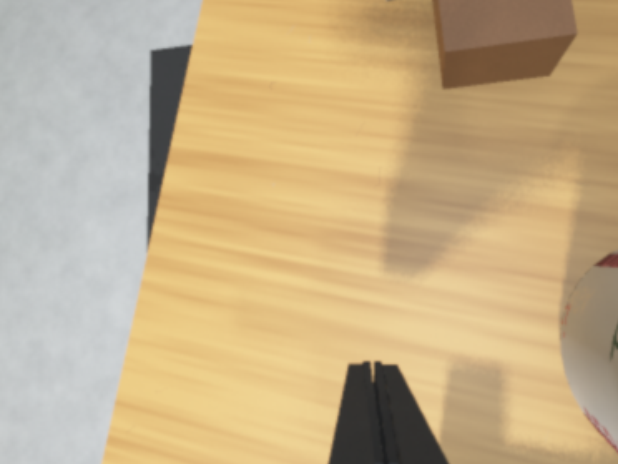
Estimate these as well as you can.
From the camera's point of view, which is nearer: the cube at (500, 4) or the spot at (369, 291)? the cube at (500, 4)
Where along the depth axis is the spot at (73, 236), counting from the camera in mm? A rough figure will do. 1192 millimetres
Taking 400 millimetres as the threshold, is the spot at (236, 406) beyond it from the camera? no
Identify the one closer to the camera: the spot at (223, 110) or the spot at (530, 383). the spot at (530, 383)
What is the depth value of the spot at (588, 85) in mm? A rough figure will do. 166 millimetres
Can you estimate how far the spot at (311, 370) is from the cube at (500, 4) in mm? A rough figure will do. 130 millimetres
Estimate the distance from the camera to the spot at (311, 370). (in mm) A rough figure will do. 184 millimetres
